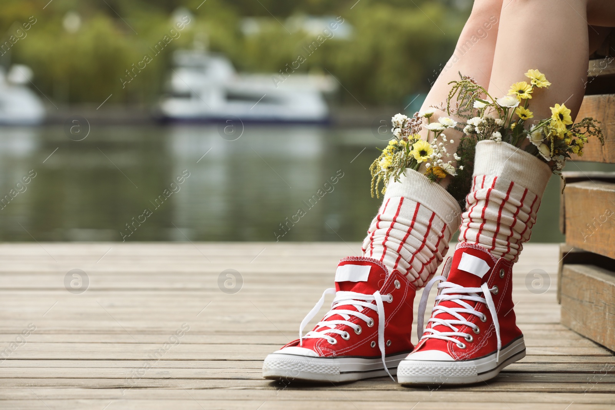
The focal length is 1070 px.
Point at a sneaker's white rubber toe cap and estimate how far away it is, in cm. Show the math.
Location: (430, 356)
Opposite edges: (408, 356), (454, 359)
Apparent size = sqrt((454 - 408)^2 + (359 - 356)^2) = 46 px
Real size: about 6.9 cm
Depth = focal length * real size / apparent size = 1070 * 6.9 / 46 = 160.5 cm
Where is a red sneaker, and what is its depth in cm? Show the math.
Location: (352, 329)
Opposite edges: (277, 379), (409, 282)
Apparent size = sqrt((409 - 277)^2 + (379 - 282)^2) = 164 px
Real size: about 25.4 cm
Depth = focal length * real size / apparent size = 1070 * 25.4 / 164 = 165.7 cm
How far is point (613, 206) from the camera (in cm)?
180.8
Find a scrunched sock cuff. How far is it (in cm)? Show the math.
Location: (503, 198)
Opposite edges: (493, 255), (513, 147)
Apparent size = sqrt((513 - 493)^2 + (255 - 147)^2) = 110 px
Real size: about 17.1 cm
Depth = focal length * real size / apparent size = 1070 * 17.1 / 110 = 166.3 cm
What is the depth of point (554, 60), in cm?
165.6
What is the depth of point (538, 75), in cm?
164.3
